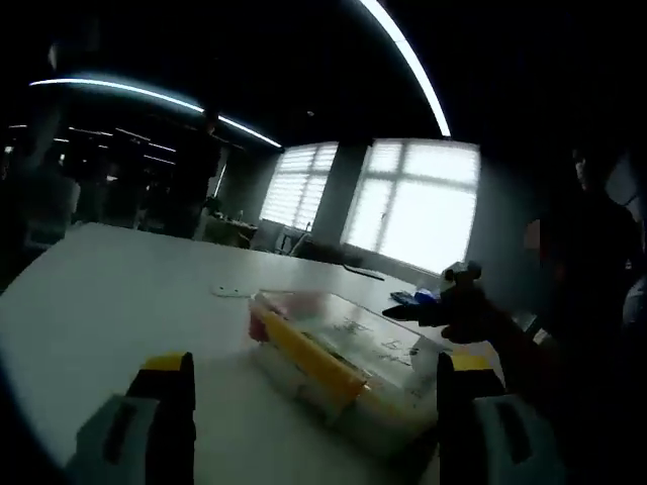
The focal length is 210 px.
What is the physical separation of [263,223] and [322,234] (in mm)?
943

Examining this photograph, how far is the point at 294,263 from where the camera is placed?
3.694 ft

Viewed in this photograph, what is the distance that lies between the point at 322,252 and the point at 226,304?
8.661 ft

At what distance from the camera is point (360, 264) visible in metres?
2.86

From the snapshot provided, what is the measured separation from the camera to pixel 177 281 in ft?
1.28

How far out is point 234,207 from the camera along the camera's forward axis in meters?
5.47

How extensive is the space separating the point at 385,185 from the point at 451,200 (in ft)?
3.18

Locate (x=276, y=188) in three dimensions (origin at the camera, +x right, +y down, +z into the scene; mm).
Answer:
(-973, -1491, 4487)

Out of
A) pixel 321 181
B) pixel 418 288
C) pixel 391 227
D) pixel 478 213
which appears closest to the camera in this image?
pixel 418 288

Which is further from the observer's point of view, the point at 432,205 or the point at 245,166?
the point at 245,166

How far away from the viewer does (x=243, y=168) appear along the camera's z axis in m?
5.56

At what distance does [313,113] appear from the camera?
9.230 feet

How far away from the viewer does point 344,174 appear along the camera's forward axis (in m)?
3.26

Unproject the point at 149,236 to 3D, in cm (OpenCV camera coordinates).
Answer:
(-65.7, -7.4, 62.5)

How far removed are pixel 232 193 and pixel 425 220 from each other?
518.9 centimetres

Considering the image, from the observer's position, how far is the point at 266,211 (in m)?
4.61

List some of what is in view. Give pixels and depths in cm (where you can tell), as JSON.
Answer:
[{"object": "white table", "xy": [121, 303]}, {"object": "box", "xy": [339, 354], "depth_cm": 17.2}]

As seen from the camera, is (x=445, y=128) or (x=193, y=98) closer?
(x=445, y=128)
